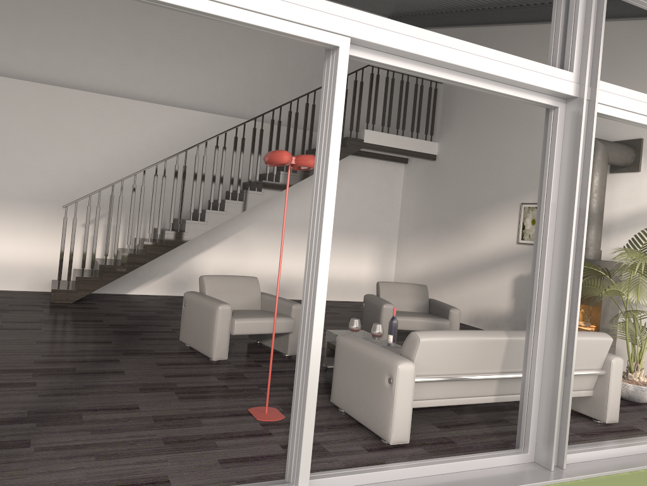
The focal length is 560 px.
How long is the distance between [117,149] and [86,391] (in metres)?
5.35

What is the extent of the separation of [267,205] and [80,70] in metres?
3.78

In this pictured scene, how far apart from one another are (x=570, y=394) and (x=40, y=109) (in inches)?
307

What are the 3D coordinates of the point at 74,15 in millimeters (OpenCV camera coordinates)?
(-4067, -3361, 9159)

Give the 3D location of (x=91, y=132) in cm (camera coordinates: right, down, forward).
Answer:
(-348, -133, 840)

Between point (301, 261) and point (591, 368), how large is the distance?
6196mm

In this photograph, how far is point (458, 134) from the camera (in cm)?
945

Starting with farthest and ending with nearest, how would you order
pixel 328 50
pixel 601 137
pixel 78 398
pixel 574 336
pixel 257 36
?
pixel 257 36 > pixel 601 137 > pixel 78 398 > pixel 574 336 > pixel 328 50

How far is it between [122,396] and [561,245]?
3.09 metres

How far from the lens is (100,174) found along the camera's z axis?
8.46 m

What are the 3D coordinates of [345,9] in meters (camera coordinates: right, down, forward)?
(0.11, -1.00, 2.64)

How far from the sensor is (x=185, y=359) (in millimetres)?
5082

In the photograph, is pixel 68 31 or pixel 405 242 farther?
pixel 405 242

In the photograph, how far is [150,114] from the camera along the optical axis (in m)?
8.76

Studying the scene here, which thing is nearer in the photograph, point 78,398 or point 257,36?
point 78,398

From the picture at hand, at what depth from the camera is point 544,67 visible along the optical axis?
3.21m

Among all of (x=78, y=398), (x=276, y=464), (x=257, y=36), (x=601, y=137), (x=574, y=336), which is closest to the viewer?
(x=276, y=464)

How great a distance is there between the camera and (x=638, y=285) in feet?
17.9

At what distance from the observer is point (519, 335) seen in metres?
3.86

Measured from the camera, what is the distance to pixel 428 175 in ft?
33.2

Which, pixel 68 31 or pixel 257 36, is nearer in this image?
pixel 68 31

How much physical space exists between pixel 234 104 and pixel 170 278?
3.47 m

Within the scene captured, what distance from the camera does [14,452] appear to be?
114 inches
